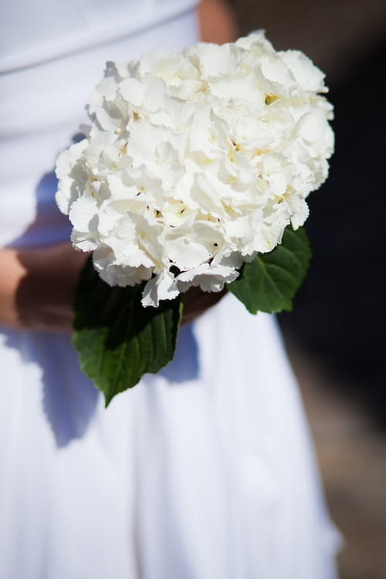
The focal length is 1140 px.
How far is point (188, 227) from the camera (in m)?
0.727
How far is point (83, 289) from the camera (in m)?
0.846
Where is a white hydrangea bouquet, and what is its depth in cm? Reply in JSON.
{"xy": [189, 195], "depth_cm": 73.5}
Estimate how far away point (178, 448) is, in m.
0.975
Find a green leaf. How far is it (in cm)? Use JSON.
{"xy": [120, 333], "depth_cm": 84.0}
